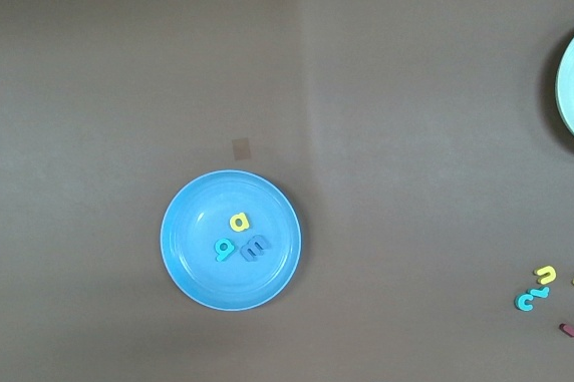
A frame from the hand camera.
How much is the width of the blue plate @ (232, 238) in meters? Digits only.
0.197
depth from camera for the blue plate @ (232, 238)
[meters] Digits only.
0.562
